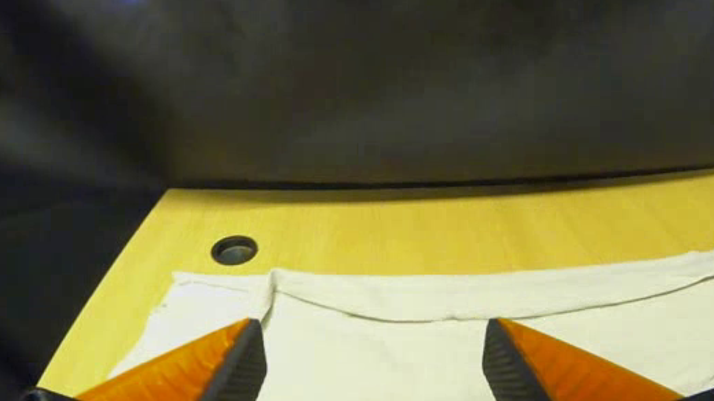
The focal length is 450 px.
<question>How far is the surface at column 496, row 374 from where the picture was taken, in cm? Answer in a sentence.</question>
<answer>Seen from the camera, the surface at column 496, row 374 lies at a depth of 13 centimeters.</answer>
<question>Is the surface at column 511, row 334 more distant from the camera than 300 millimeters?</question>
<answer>Nope.</answer>
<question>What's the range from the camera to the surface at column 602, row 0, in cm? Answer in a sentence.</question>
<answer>The surface at column 602, row 0 lies at roughly 29 centimeters from the camera.</answer>
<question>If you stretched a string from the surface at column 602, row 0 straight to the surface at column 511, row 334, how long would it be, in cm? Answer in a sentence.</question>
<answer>The distance from the surface at column 602, row 0 to the surface at column 511, row 334 is 32 centimeters.</answer>
